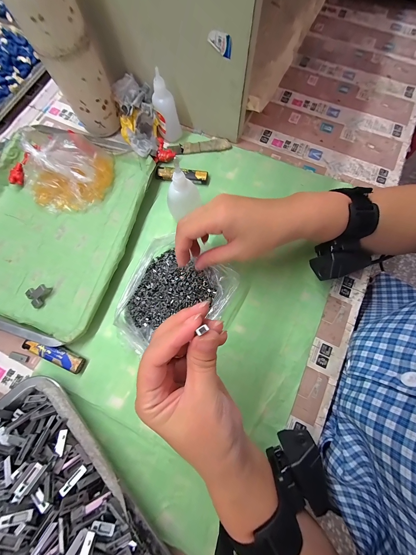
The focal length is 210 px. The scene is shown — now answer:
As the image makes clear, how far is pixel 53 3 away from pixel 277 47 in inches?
14.10

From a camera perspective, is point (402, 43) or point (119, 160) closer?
point (119, 160)

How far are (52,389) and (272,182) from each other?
39.3 centimetres

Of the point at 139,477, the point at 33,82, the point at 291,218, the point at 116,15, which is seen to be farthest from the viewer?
the point at 33,82

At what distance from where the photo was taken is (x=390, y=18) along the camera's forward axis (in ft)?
1.246

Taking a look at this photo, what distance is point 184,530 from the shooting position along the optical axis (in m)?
0.226

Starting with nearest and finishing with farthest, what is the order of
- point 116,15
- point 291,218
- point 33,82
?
point 291,218 → point 116,15 → point 33,82

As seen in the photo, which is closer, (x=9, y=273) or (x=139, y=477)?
(x=139, y=477)

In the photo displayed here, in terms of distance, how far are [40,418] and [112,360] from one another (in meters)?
0.087

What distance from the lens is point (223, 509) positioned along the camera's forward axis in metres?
0.156

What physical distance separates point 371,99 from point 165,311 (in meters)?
0.477

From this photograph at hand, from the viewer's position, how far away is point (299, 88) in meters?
0.366

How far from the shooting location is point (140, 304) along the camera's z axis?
0.263 m

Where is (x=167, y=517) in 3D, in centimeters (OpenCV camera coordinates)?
(-4.4, 25.6, 22.5)

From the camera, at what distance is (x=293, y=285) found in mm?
279

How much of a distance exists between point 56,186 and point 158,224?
153 mm

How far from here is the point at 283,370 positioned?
0.839ft

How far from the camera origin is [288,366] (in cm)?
25.6

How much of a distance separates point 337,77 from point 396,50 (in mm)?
116

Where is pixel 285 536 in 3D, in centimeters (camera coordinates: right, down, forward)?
(5.9, 19.5, 16.0)

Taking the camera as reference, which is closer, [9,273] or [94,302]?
[94,302]

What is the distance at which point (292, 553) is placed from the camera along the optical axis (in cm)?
16.0

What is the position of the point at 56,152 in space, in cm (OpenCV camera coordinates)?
(-20.3, -16.7, 28.3)
